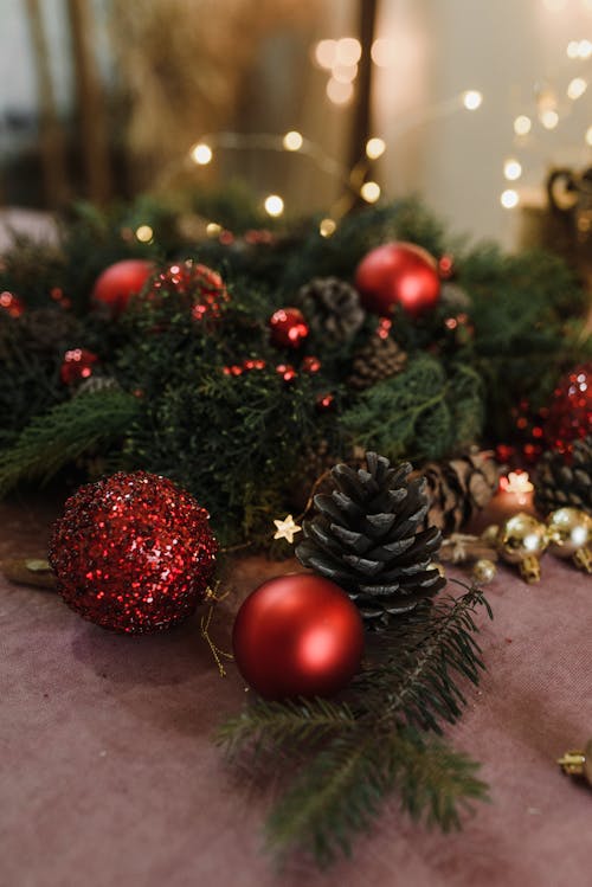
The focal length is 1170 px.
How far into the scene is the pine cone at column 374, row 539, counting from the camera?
Approximately 57 cm.
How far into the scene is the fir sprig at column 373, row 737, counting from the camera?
Approximately 50 cm.
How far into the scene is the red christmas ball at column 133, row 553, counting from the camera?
Approximately 56 cm.
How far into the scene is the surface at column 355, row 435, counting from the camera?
Approximately 68 cm.
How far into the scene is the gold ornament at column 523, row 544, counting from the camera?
Approximately 65 cm.
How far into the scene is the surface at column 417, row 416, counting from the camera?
Approximately 70 cm.
